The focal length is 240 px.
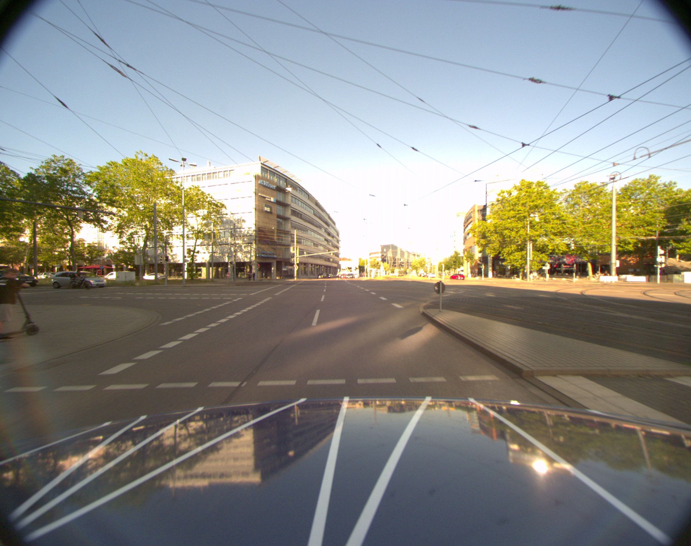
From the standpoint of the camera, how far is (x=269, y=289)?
2210cm

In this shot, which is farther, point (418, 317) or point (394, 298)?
point (394, 298)

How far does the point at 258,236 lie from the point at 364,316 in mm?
46033

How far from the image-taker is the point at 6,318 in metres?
5.67

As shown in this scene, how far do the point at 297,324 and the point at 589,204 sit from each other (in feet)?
213

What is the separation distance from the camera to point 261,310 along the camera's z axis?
1099 cm

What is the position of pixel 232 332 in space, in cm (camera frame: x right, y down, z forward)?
(-331, 163, 700)

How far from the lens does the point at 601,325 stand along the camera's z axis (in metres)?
7.22

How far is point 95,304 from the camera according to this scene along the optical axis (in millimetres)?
13363

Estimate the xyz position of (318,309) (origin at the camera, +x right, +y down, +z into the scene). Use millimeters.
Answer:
(-1291, 1514, 11002)

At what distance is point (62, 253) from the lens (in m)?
53.0

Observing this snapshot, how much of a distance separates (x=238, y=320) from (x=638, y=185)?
244ft

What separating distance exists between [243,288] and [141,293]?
745 cm

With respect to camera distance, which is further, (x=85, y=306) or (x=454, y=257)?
(x=454, y=257)

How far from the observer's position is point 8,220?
26638 millimetres

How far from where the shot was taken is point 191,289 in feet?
72.5

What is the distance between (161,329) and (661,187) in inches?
3096

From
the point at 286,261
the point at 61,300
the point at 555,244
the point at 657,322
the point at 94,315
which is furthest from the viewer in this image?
the point at 286,261

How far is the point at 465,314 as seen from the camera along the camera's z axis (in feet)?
29.4

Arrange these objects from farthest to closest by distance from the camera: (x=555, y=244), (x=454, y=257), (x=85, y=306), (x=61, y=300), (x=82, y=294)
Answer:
(x=454, y=257) > (x=555, y=244) > (x=82, y=294) > (x=61, y=300) > (x=85, y=306)

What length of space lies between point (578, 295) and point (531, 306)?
935 cm

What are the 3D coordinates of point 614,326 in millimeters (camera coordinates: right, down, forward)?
(7736, 1479, 7027)

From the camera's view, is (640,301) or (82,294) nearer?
(640,301)
